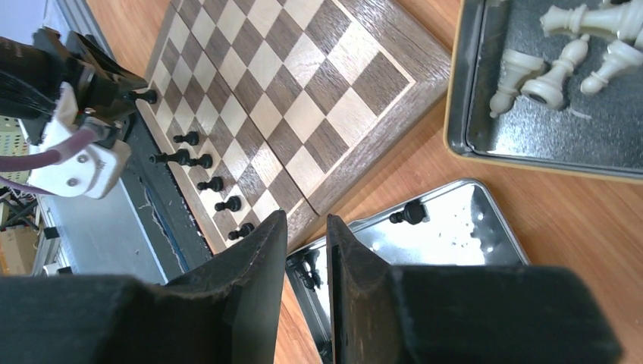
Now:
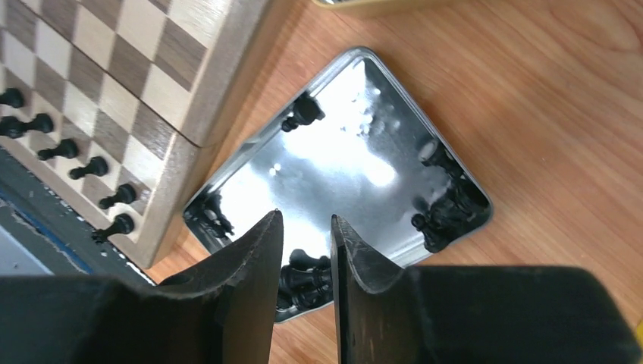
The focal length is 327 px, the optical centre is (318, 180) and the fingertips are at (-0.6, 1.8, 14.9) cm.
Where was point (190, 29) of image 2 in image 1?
[340, 131]
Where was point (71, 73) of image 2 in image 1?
[239, 134]
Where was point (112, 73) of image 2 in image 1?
[270, 142]
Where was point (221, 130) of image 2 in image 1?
[338, 205]
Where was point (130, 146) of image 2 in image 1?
[263, 197]
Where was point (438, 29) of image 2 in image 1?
[547, 181]
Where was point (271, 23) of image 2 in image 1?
[404, 141]
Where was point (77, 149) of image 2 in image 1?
[223, 185]
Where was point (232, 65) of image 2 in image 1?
[364, 164]
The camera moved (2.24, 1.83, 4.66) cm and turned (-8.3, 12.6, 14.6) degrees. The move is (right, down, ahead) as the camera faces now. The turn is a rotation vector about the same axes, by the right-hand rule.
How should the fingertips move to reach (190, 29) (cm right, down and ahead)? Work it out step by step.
Same point in image 1: (340, 131)
Lens distortion: small
Without the rotation = (340, 131) rotated by (8.3, -12.6, -14.6) degrees = (248, 86)
Parallax in x = 248 − 190 = 58 px
Pixels from centre = 248 − 318 = -70 px
Depth = (focal length × move right − pixels from centre × move ahead) / parallax = (327 × 2.24 − (-70) × 4.66) / 58 = (732.48 − (-326.2)) / 58 = 1058.68 / 58 = 18.3 cm
Right of the camera = (x − centre x) × depth / focal length = (190 − 318) × 18.3 / 327 = -7.2 cm
Down from the camera = (y − centre y) × depth / focal length = (29 − 180) × 18.3 / 327 = -8.5 cm
Offset = (right, down, depth) − fingertips = (-7.2, -8.5, 18.3) − (-0.6, 1.8, 14.9) = (-6.6, -10.3, 3.4) cm
Would the fingertips close on that exact spot? no
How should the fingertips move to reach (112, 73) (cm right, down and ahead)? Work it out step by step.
Same point in image 1: (270, 142)
Lens distortion: small
Without the rotation = (270, 142) rotated by (8.3, -12.6, -14.6) degrees = (176, 114)
Parallax in x = 176 − 112 = 64 px
Pixels from centre = 176 − 318 = -142 px
Depth = (focal length × move right − pixels from centre × move ahead) / parallax = (327 × 2.24 − (-142) × 4.66) / 64 = (732.48 − (-661.72)) / 64 = 1394.2 / 64 = 21.8 cm
Right of the camera ≈ -13.9 cm
Down from the camera ≈ -7.2 cm
Offset = (right, down, depth) − fingertips = (-13.9, -7.2, 21.8) − (-0.6, 1.8, 14.9) = (-13.3, -9.0, 6.9) cm
Would the fingertips close on that exact spot? no
